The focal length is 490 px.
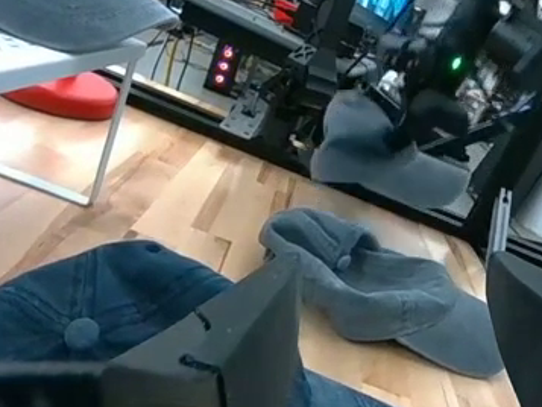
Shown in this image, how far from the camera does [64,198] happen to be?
0.497 metres

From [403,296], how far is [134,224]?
10.59 inches

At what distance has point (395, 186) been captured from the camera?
626 mm

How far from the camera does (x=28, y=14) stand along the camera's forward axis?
29.8 centimetres

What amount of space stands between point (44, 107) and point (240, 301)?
2.097 feet

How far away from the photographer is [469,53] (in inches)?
20.53

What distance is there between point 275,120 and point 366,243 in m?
0.324

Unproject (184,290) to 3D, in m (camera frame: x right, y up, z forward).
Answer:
(-0.053, -0.055, 0.328)

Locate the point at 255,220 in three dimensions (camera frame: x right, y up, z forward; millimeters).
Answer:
(-16, -21, 617)

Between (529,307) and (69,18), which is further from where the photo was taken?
(69,18)

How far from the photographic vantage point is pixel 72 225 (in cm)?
46.5

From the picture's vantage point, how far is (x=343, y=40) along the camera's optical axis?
27.52 inches

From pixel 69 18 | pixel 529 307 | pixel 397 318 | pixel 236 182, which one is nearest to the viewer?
pixel 529 307

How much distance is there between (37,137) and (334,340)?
393 mm

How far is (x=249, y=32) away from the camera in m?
1.117

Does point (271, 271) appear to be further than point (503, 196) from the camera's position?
No

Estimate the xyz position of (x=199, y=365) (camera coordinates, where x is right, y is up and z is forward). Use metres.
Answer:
(-0.008, -0.020, 0.063)

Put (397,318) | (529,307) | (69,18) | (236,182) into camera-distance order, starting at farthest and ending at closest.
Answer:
1. (236,182)
2. (397,318)
3. (69,18)
4. (529,307)

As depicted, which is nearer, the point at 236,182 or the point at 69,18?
the point at 69,18

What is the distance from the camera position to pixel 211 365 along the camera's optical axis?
0.207 ft

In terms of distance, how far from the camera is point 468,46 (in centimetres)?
51.9

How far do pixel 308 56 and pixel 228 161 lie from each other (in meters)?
0.195

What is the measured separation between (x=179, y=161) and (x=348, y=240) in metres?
0.281
